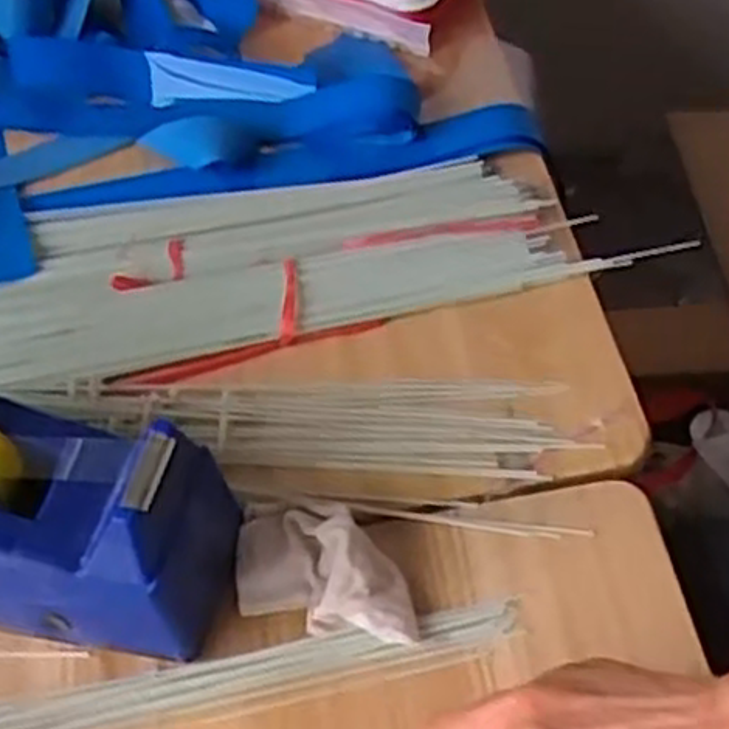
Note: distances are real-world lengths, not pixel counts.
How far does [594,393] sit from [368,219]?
0.518 ft

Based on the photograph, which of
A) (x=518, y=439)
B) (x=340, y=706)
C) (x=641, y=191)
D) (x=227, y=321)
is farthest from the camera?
(x=641, y=191)

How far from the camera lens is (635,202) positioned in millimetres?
1380

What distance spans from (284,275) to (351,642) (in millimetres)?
198

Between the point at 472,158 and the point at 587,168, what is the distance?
2.537 ft

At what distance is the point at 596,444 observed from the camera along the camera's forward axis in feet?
1.682

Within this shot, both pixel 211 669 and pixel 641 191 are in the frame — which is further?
pixel 641 191

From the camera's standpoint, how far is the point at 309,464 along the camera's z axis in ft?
1.713

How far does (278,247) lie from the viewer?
1.918 feet

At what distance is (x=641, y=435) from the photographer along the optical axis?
512mm

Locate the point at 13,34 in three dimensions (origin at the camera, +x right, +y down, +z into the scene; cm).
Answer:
(-22.9, -21.5, 71.8)

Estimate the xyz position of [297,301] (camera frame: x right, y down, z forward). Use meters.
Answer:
(-0.035, -0.033, 0.568)

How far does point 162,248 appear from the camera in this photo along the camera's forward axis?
600 mm

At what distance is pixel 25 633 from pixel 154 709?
0.226 ft

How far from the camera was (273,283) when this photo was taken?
57.6 centimetres

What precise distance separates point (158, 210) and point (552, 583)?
0.308 meters

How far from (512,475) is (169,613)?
0.544 feet

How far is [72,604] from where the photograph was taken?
1.463 ft

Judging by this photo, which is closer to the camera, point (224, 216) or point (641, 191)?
point (224, 216)

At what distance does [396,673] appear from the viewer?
0.457 metres

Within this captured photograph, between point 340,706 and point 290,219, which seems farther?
point 290,219

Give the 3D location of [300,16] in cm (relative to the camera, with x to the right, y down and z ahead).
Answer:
(-4.4, -23.9, 74.3)

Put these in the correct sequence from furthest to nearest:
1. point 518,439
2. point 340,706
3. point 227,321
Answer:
point 227,321 → point 518,439 → point 340,706
